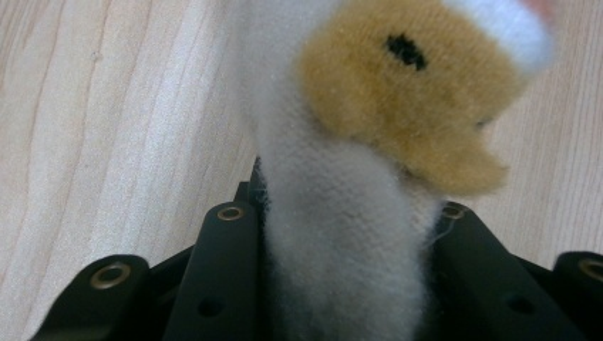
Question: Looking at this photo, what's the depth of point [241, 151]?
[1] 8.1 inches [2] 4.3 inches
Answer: 2

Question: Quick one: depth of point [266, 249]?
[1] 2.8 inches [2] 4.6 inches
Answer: 1

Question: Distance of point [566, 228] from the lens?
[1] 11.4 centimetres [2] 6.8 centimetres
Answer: 1

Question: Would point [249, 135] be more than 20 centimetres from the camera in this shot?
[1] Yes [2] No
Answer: 2

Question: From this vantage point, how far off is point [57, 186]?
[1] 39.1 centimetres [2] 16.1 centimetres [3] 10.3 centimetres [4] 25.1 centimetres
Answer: 3

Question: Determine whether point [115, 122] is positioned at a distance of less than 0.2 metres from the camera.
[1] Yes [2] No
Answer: 1

